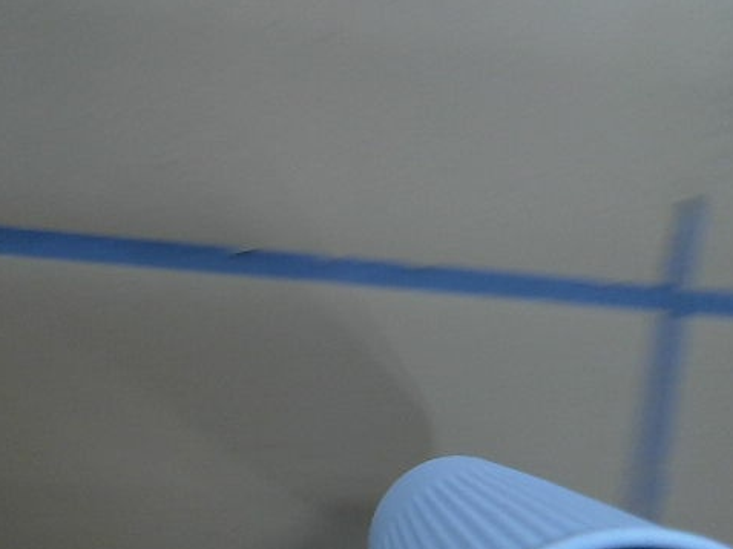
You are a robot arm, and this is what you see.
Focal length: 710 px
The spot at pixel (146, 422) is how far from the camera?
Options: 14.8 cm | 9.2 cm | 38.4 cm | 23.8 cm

23.8 cm

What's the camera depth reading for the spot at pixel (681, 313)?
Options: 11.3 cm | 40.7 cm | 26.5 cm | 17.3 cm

26.5 cm

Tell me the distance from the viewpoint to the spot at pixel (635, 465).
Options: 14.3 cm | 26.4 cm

26.4 cm

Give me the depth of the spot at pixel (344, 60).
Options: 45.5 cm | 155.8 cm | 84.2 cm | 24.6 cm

24.6 cm

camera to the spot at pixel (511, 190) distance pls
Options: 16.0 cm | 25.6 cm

25.6 cm

